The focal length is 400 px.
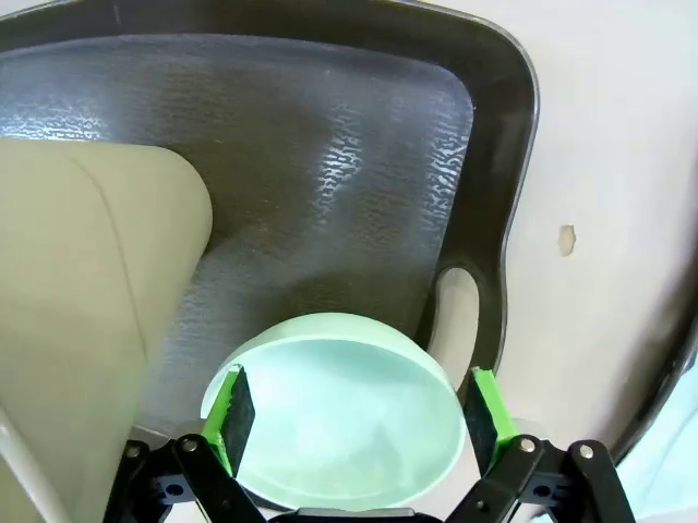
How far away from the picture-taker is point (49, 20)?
12.8 centimetres

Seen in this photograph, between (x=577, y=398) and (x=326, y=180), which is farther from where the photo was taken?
(x=577, y=398)

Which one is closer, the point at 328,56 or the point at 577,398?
the point at 328,56

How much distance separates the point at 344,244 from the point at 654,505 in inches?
13.70

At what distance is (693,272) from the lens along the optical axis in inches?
6.83

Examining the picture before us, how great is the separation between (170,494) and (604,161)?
0.706 ft

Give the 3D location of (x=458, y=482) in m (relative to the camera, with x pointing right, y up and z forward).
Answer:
(0.075, -0.148, 0.243)

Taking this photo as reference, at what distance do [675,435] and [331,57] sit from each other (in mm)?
341

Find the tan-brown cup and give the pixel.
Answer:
(76, 316)

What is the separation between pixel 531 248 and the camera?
17.8cm

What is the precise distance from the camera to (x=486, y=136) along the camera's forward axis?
0.151 metres

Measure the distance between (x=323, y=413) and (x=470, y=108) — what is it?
5.68 inches

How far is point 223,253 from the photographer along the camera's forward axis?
0.612 feet

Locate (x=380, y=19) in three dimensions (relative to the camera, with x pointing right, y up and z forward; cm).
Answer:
(1.1, 9.4, 12.8)

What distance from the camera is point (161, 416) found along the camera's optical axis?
237mm

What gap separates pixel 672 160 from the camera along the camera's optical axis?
153 millimetres

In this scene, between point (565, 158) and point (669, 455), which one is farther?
point (669, 455)

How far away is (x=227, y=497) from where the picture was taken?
0.072 m
